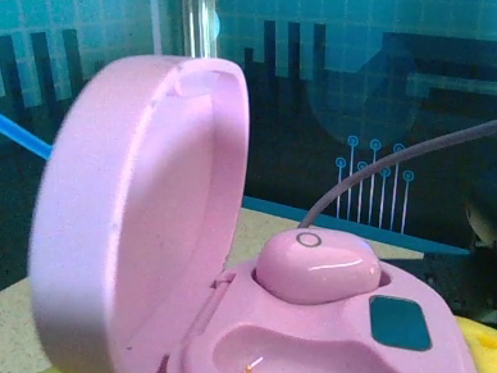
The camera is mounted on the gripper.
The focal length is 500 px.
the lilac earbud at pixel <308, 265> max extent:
20 mm.
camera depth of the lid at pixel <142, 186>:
66 mm.
